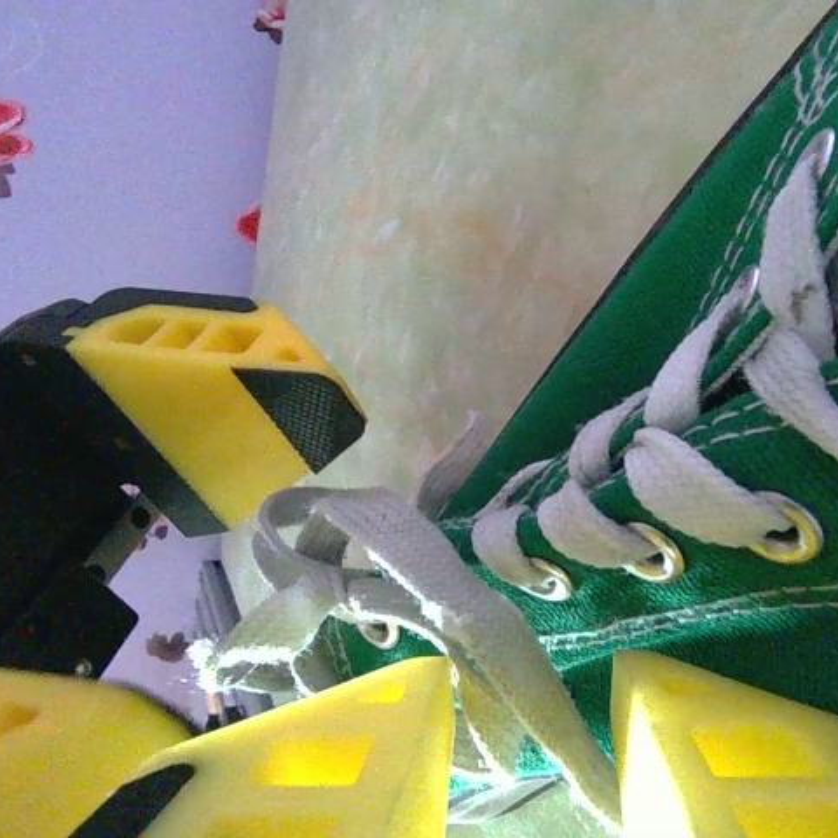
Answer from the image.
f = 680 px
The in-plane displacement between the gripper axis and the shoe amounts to 26 millimeters right and 37 millimeters up.
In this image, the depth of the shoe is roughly 66 millimeters.
